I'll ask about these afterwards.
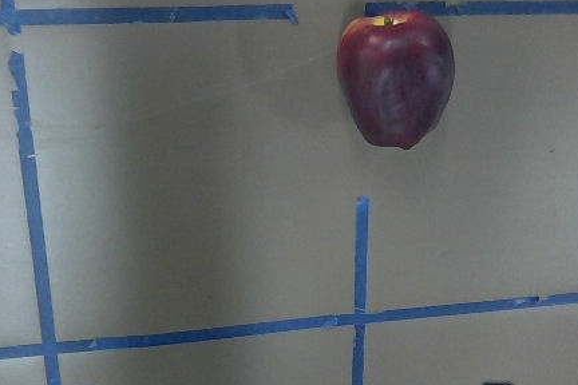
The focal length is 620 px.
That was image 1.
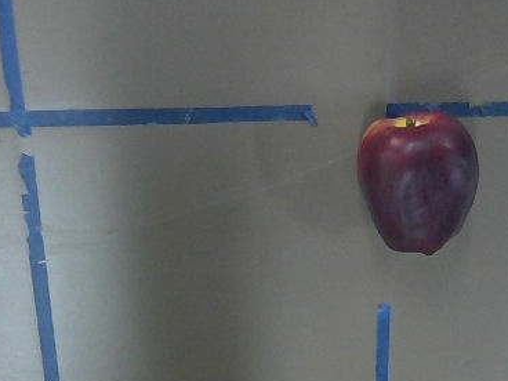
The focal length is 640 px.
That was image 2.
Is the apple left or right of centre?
Right

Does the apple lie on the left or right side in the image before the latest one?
Right

